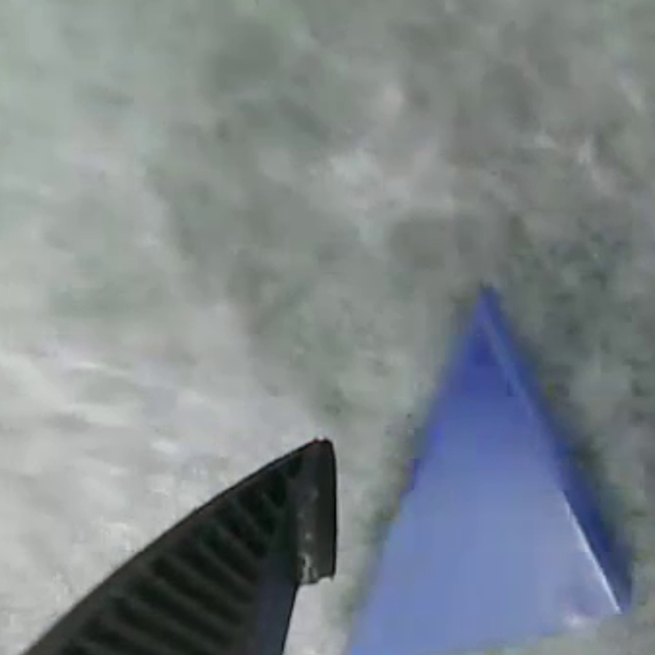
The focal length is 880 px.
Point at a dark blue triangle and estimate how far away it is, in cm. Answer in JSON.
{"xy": [490, 519], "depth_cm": 12.3}
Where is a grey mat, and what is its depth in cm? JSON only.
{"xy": [55, 160], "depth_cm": 12.9}
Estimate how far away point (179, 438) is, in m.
0.141
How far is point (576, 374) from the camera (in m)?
0.124
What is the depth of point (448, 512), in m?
0.125
